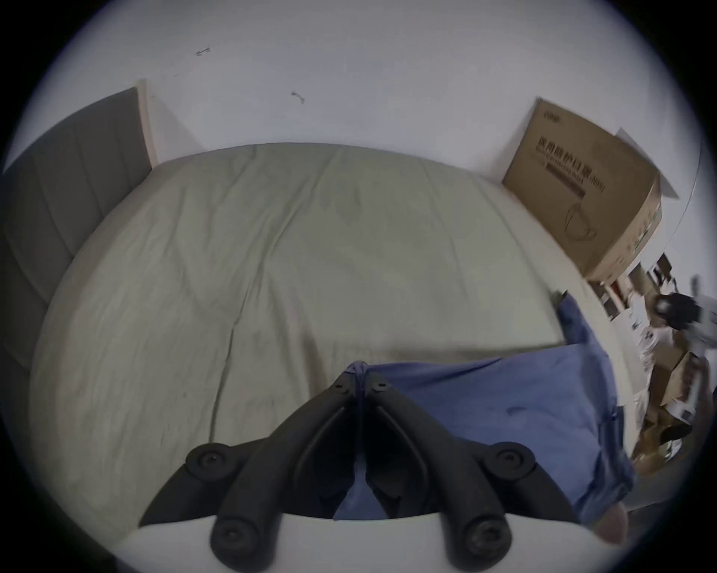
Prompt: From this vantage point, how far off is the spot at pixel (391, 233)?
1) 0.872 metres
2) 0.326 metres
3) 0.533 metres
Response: 2) 0.326 metres

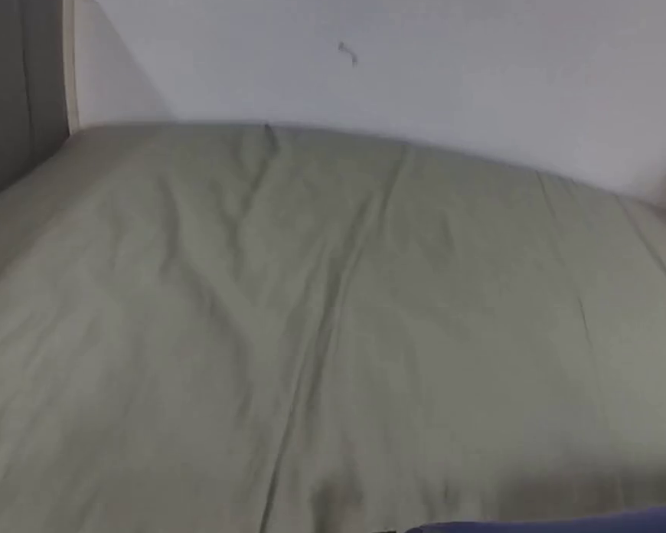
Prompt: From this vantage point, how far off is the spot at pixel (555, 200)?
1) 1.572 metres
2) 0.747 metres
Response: 2) 0.747 metres

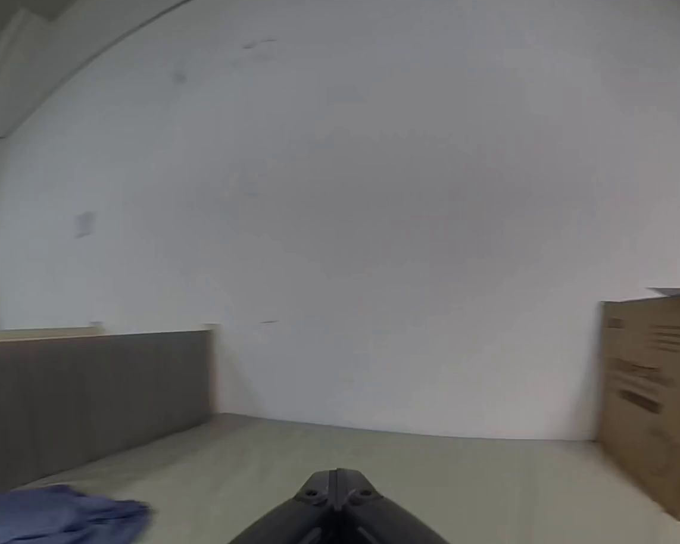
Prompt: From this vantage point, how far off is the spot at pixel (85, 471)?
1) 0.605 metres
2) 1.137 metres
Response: 1) 0.605 metres

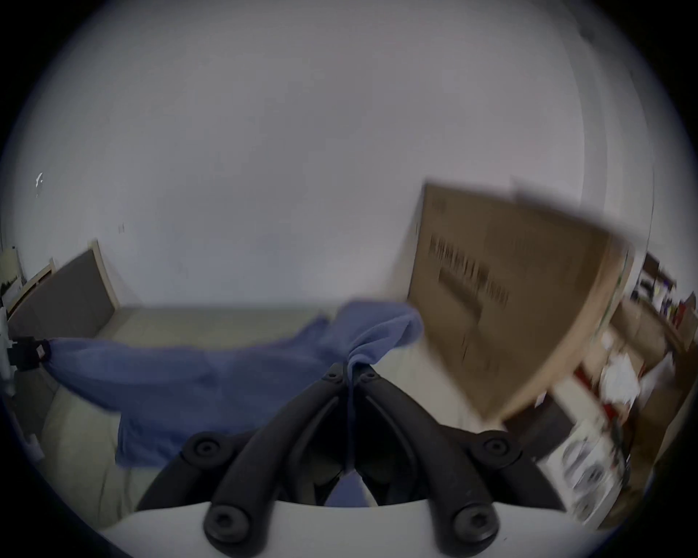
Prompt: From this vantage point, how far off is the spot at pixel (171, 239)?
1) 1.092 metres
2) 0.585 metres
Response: 2) 0.585 metres

